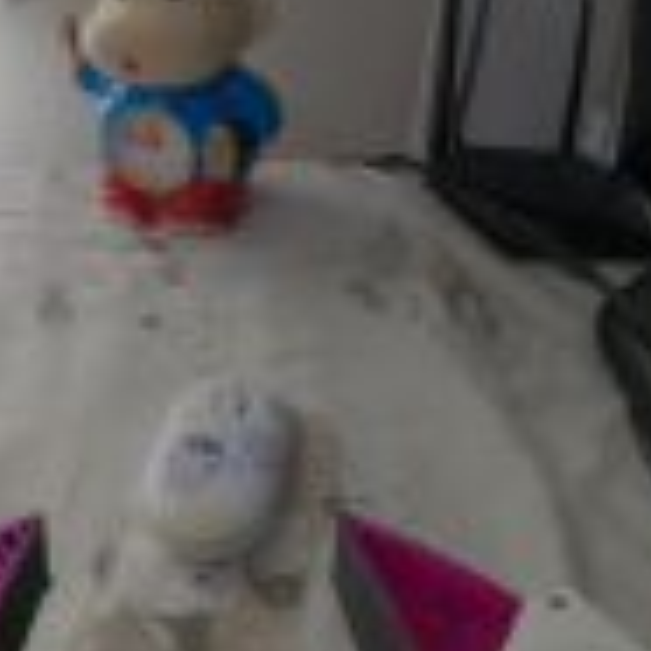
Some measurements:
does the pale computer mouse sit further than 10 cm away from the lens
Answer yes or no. yes
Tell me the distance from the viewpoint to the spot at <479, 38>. approx. 51.5 cm
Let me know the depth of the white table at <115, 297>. approx. 36.8 cm
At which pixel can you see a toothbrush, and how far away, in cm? toothbrush not visible
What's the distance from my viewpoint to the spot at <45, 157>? approx. 72.6 cm
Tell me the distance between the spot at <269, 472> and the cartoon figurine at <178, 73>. approx. 24.6 cm
